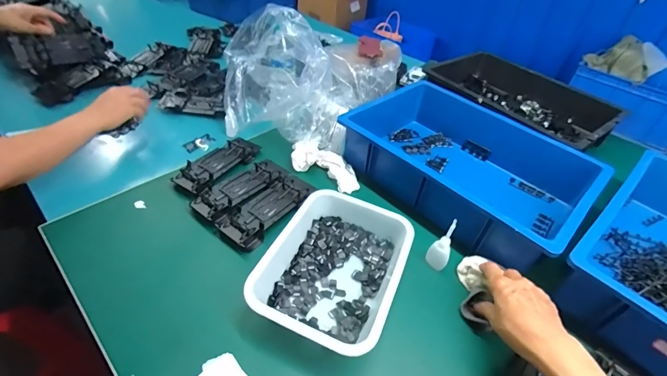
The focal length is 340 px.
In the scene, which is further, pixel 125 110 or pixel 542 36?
pixel 542 36

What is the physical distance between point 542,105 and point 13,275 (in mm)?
1383

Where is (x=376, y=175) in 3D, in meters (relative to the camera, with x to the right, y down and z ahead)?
(0.089, -0.026, 0.698)

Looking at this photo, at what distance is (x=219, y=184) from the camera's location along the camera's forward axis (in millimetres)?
637

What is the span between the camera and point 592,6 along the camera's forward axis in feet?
6.674

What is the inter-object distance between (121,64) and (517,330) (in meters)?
1.150

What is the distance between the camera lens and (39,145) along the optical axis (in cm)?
57.8

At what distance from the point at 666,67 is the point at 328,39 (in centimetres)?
187.4

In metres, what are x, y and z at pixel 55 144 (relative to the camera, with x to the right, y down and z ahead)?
(-0.496, -0.078, 0.601)

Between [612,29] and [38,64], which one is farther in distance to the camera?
[612,29]

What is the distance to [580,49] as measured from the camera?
2120 mm

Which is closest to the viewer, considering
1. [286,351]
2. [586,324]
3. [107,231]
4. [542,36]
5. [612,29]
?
[286,351]

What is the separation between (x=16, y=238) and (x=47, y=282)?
11.9 cm

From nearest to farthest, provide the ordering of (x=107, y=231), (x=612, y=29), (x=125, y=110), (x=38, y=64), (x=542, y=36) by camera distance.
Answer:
(x=107, y=231) → (x=125, y=110) → (x=38, y=64) → (x=612, y=29) → (x=542, y=36)

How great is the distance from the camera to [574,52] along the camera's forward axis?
2145 mm

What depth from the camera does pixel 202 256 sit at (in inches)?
21.29

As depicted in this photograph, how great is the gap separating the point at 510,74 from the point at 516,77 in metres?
0.021

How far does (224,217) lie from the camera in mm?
586

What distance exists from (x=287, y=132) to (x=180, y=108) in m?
0.305

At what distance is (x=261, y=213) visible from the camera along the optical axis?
600 millimetres

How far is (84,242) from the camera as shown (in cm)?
52.8

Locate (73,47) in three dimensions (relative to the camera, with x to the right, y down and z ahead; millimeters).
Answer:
(-699, -376, 906)

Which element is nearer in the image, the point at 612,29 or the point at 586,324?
the point at 586,324
